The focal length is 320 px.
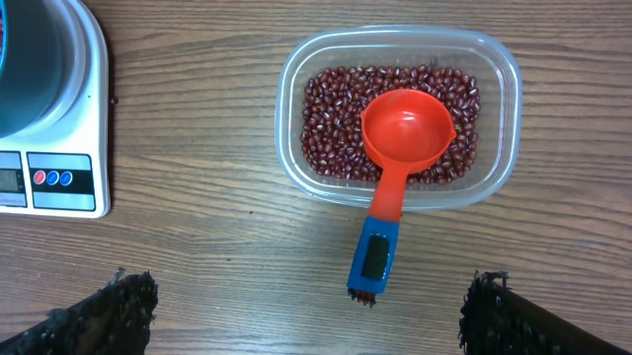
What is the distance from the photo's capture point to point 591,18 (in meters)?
0.261

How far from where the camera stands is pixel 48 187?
306 mm

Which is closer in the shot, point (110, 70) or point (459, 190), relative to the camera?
point (459, 190)

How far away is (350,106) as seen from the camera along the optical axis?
0.841 ft

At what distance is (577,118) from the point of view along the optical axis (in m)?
0.264

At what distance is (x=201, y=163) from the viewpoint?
305 millimetres

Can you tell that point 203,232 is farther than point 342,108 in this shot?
Yes

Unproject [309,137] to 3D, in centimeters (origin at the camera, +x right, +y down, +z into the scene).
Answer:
(-0.3, -3.1, 25.6)

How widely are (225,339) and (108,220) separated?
167 mm

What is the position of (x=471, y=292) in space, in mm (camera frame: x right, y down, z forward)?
(47, 35, 95)

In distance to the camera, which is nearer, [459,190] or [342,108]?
[459,190]

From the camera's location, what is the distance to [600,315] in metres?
0.268

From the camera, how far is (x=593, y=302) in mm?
268

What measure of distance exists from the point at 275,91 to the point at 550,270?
0.287m

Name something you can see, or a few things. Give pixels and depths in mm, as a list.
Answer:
- red scoop (407, 128): 251 mm

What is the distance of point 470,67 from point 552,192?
0.135 m

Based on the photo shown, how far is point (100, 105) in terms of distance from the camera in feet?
0.965

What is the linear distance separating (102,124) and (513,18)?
376 mm
